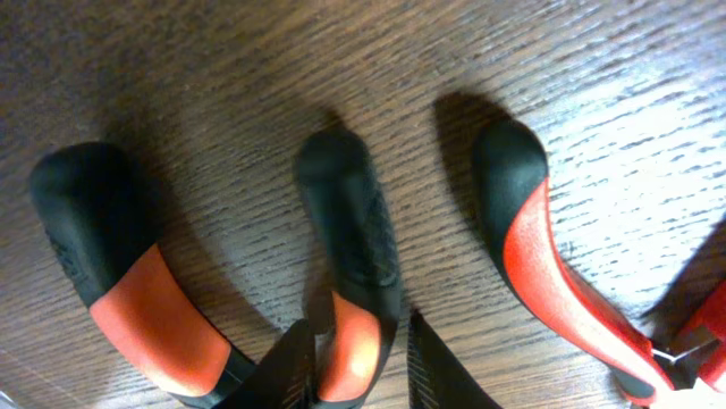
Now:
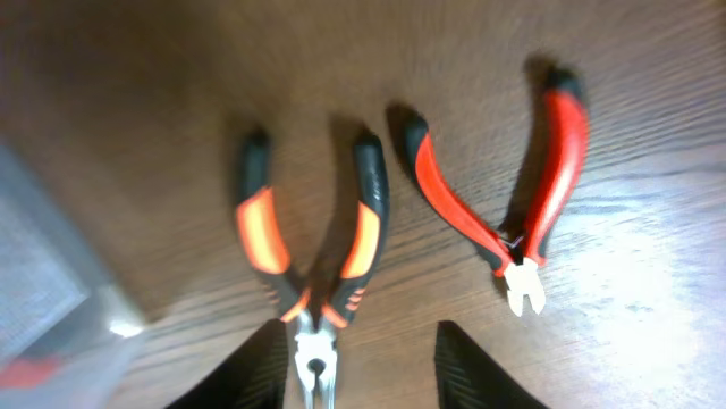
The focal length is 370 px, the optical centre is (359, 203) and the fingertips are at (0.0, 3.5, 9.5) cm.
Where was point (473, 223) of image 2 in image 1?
[606, 333]
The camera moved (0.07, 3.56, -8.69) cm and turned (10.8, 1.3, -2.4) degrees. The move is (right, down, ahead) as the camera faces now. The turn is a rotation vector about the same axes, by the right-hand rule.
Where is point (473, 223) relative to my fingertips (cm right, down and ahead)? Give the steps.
Match in image 1: (606, 333)
Lens distortion: small
Without the rotation = (606, 333) rotated by (-10.8, -1.3, 2.4) degrees = (609, 427)
Parallax in y = 427 - 223 = 204 px
Pixels from centre = 427 - 203 = 224 px
Depth = (focal length * move down - pixels from centre * move ahead) / parallax = (370 * 3.56 - 224 * (-8.69)) / 204 = (1317.2 - (-1946.56)) / 204 = 3263.76 / 204 = 16.0 cm
Right of the camera = (x - centre x) * depth / focal length = (473 - 359) * 16.0 / 370 = 4.9 cm
Down from the camera = (y - centre y) * depth / focal length = (223 - 203) * 16.0 / 370 = 0.9 cm
Offset = (right, down, depth) - fingertips = (4.9, 0.9, 16.0) - (0.0, 3.5, 9.5) = (4.9, -2.6, 6.5) cm
Between the fingers? no
